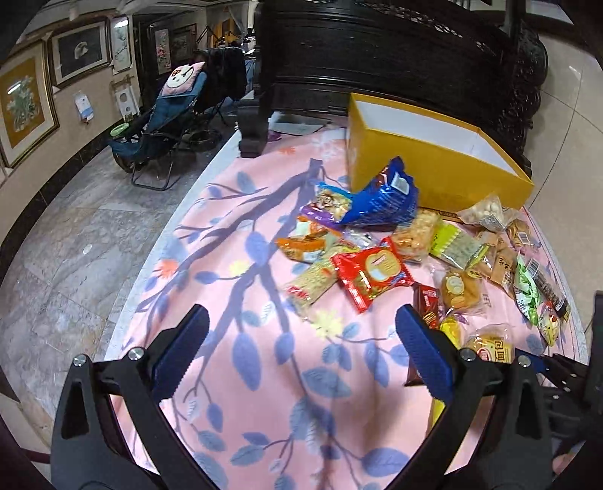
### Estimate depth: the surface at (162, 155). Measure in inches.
around 54.1 in

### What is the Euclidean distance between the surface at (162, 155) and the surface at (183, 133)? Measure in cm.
around 28.5 cm

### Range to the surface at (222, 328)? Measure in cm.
around 20.6 cm

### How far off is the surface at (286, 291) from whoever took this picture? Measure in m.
around 0.240 m

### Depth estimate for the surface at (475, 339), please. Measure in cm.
around 17.9 cm

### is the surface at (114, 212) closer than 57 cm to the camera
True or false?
false

